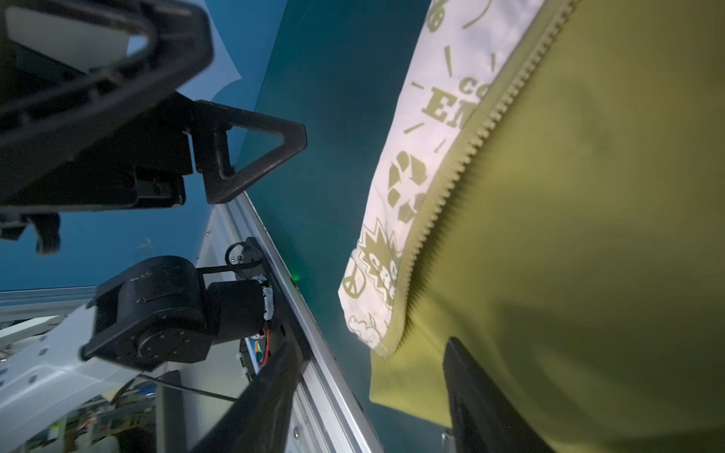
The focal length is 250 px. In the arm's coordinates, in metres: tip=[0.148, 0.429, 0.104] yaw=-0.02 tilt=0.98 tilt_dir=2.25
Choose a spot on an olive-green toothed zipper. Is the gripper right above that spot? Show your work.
Olive-green toothed zipper: pixel (552, 16)
Spot straight below the gripper: (448, 325)
Offset right in the image ≈ 0.071 m
Offset up in the image ≈ 0.114 m
Image right, in the arm's axes = (cos(yaw), sin(yaw)) = (cos(-0.02), sin(-0.02)) = (1.000, -0.020)
Image up, in the arm's axes = (-sin(yaw), cos(yaw)) = (0.020, 1.000)
Move = offset right × image right + offset up × image up = 0.071 × (1.000, -0.020) + 0.114 × (0.020, 1.000) = (0.073, 0.113) m
New position = tip + move = (0.148, 0.429) + (0.073, 0.113) = (0.221, 0.542) m
Length of the move = √(0.073² + 0.113²) = 0.135 m
Lined up (within 0.02 m)? 0.135 ≥ 0.02, so no
